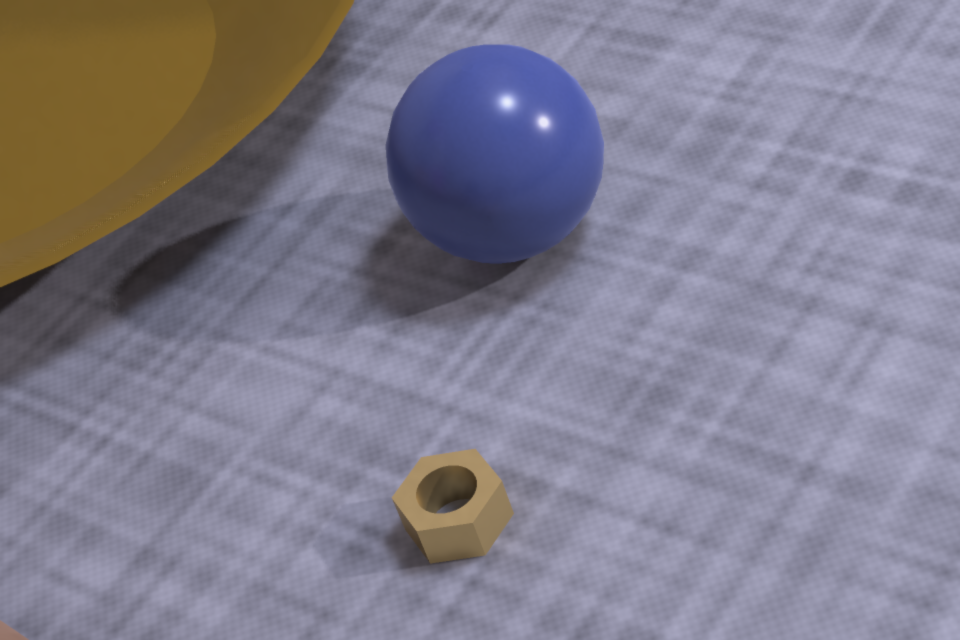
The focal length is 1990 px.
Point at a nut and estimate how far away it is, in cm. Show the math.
Location: (447, 487)
Edges: (432, 455), (475, 556)
Apparent size = √((475 - 432)² + (556 - 455)²) = 110 px
Actual size ≈ 1.9 cm
Depth = focal length × actual size / apparent size = 1990 × 1.9 / 110 = 34.4 cm
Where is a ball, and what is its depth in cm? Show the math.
Location: (494, 153)
Edges: (469, 258), (521, 47)
Apparent size = √((521 - 469)² + (258 - 47)²) = 217 px
Actual size ≈ 3.9 cm
Depth = focal length × actual size / apparent size = 1990 × 3.9 / 217 = 35.8 cm
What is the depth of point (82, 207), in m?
0.409
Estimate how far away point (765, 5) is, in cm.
40.9
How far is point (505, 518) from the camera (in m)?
0.323
